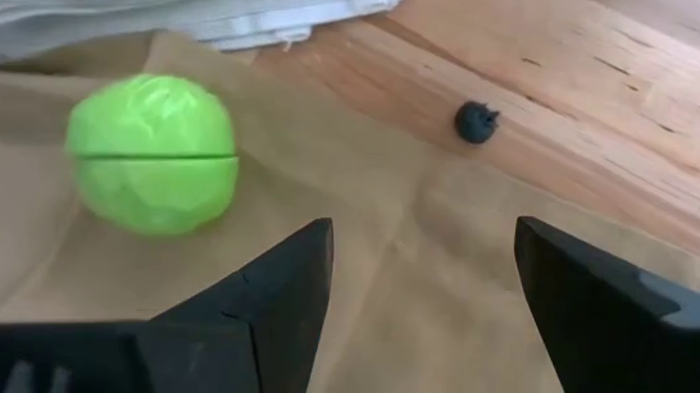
Identify the one closer to the camera: the tiny dark ball located at (x=475, y=122) or the light green ball located at (x=149, y=136). Answer in a sentence.
In the comparison between the tiny dark ball located at (x=475, y=122) and the light green ball located at (x=149, y=136), the closer to the camera is the light green ball.

Quick check: how far is the tiny dark ball located at (x=475, y=122) from the cloth located at (x=431, y=333)? Answer in a sentence.
A straight line from the tiny dark ball located at (x=475, y=122) to the cloth located at (x=431, y=333) would be 0.077 metres long.

How wide is the tiny dark ball located at (x=475, y=122) from the gripper's point of view? Answer in a sentence.
The breadth of the tiny dark ball located at (x=475, y=122) is about 0.015 metres.

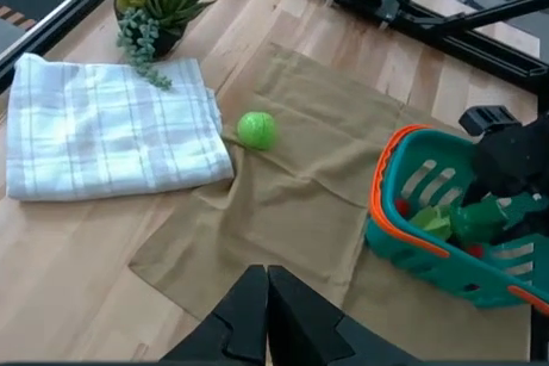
Quick check: how far is the small lime-green ball located at (x=256, y=126) from the basket located at (x=431, y=154)? Answer in a sentence.
A straight line from the small lime-green ball located at (x=256, y=126) to the basket located at (x=431, y=154) would be 0.221 metres long.

How wide is the small lime-green ball from the gripper's point of view? Answer in a sentence.
The breadth of the small lime-green ball is about 0.051 metres.

